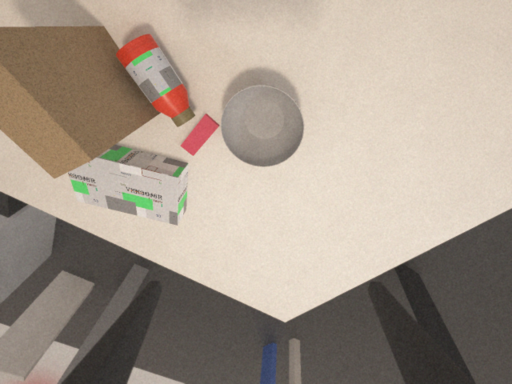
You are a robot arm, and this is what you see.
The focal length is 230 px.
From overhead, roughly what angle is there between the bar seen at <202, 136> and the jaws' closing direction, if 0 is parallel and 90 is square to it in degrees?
46°
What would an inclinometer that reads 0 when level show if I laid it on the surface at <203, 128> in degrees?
0°
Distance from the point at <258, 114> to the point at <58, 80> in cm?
21.2 centimetres
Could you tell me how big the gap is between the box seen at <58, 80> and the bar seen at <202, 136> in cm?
4.8 centimetres
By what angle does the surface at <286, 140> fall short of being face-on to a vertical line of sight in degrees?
47°
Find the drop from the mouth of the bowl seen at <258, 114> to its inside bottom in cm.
3.8 centimetres
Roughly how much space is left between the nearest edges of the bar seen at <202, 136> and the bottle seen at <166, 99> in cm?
1.2 centimetres
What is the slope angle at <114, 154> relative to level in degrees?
90°
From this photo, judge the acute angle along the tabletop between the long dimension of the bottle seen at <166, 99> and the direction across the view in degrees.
62°
